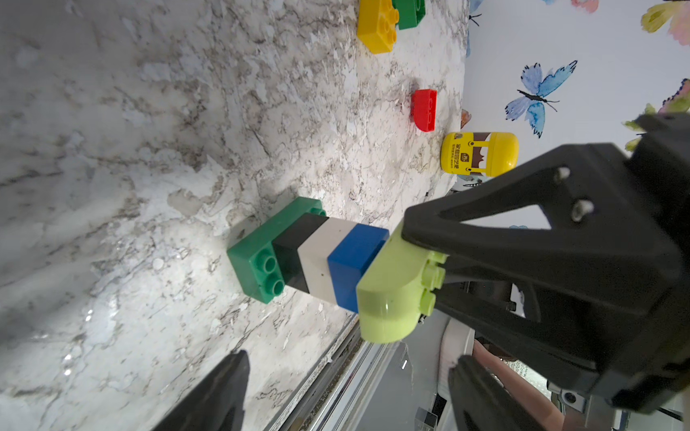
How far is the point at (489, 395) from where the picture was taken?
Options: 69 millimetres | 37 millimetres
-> 69 millimetres
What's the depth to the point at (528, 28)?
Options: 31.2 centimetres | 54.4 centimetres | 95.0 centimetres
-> 54.4 centimetres
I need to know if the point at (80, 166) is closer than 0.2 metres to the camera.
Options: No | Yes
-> Yes
